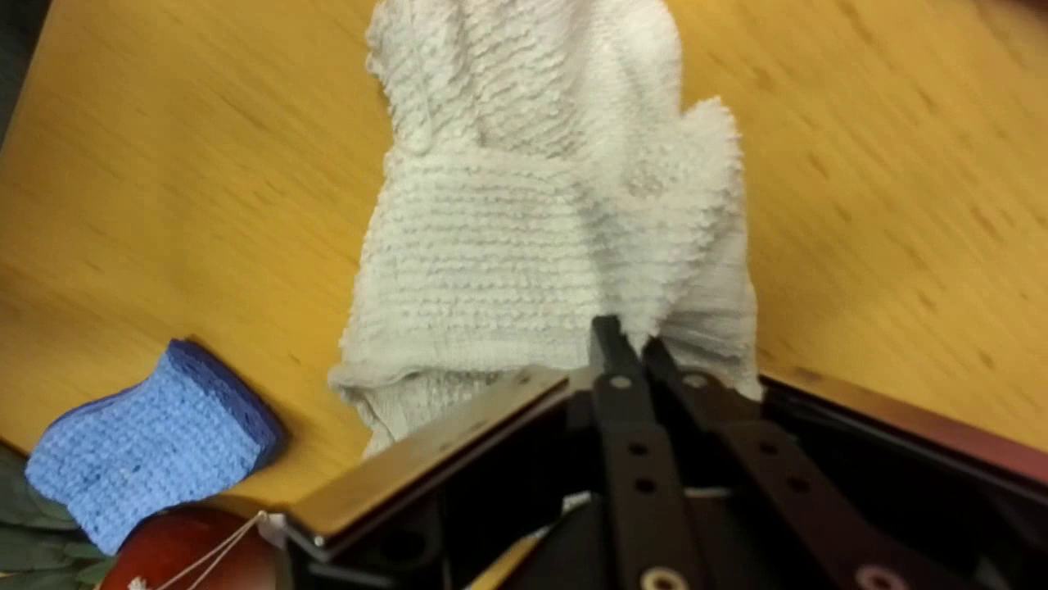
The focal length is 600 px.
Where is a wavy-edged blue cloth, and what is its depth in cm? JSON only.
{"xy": [143, 451], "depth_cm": 28.1}
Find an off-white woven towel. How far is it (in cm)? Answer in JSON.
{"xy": [526, 144], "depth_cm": 18.0}
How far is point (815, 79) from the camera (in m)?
0.206
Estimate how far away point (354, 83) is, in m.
0.216
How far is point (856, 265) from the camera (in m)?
0.237
